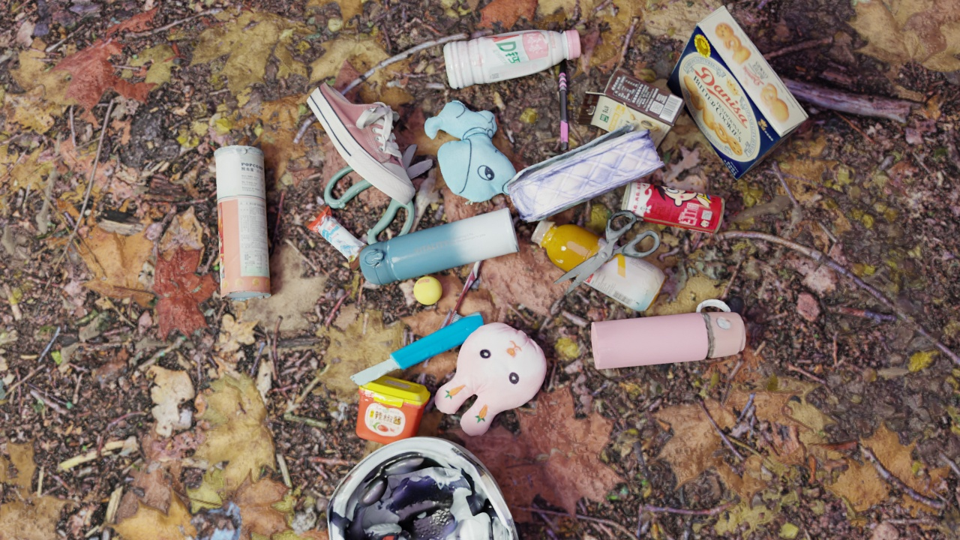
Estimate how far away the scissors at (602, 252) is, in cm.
91.2
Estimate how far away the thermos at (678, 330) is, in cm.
94.2
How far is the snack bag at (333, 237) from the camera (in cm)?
100.4
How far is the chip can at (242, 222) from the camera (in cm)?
99.1
